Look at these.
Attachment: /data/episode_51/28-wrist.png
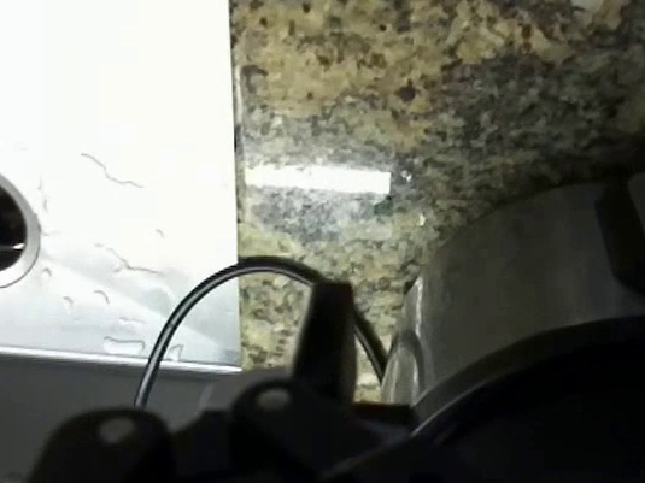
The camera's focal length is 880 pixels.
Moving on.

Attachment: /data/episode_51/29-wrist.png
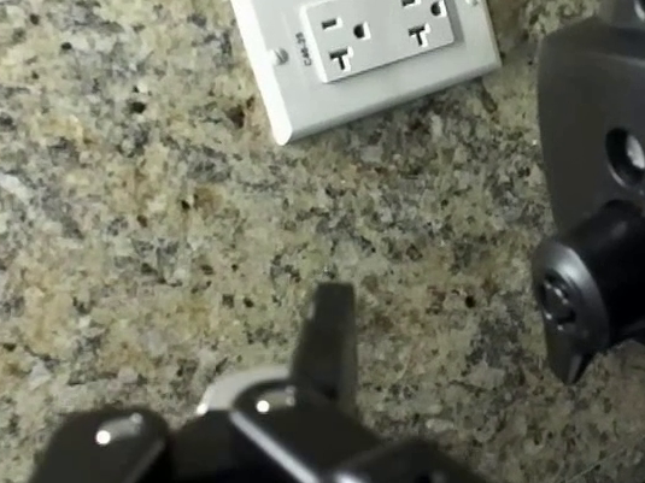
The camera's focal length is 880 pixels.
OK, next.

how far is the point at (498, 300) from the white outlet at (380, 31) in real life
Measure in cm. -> 14.6
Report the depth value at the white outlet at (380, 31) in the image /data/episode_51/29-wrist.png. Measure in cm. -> 38.7
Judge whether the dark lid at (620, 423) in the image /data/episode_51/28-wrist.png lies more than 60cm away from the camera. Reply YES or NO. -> NO
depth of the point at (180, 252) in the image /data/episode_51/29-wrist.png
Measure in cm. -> 37.3
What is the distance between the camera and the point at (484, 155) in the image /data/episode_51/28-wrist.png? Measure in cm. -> 48.0
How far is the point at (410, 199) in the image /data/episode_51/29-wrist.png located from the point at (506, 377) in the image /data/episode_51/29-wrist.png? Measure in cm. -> 10.9
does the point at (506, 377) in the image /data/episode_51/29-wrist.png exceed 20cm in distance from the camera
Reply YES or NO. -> YES
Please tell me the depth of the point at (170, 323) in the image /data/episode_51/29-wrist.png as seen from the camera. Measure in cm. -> 37.4
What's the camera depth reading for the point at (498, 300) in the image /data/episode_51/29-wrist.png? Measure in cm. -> 43.6
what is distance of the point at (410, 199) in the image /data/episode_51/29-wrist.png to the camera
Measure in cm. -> 41.2
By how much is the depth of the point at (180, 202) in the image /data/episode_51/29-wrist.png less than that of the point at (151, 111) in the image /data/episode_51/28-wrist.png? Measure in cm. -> 29.9
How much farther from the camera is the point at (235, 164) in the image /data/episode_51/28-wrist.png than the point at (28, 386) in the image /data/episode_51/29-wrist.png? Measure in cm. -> 15.0
